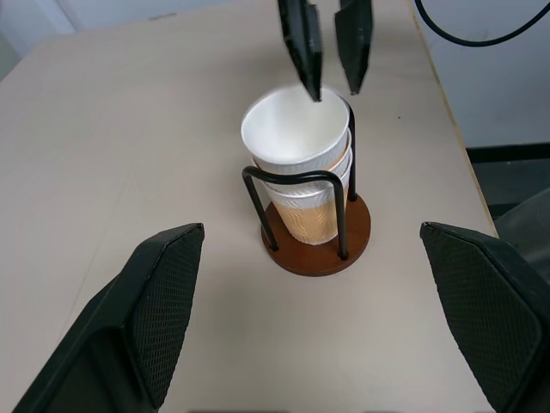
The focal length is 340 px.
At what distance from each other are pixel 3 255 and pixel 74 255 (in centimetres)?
9.7

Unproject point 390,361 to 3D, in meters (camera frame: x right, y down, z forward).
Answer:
(0.083, 0.112, 0.243)

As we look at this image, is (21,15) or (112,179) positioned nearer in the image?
(112,179)

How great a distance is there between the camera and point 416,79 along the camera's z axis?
410 mm

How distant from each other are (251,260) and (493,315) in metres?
0.25

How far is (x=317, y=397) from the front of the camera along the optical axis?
240 mm

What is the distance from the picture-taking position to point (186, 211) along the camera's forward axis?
0.36 m

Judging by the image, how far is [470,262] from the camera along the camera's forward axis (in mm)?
77

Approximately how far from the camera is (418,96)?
1.290 feet

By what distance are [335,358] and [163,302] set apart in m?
0.21

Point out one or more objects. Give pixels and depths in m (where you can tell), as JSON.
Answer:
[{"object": "paper cups", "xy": [296, 138], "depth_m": 0.254}, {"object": "wire cup holder", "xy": [315, 255]}]

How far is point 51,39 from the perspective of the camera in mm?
750

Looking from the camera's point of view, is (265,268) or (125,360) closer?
(125,360)

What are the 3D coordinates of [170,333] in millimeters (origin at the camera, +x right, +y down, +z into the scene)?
(-24, 28, 75)

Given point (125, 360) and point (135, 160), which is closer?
point (125, 360)

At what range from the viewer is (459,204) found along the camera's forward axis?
1.005 ft

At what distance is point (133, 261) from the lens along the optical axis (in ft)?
0.24

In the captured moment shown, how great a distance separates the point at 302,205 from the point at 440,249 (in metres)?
0.15
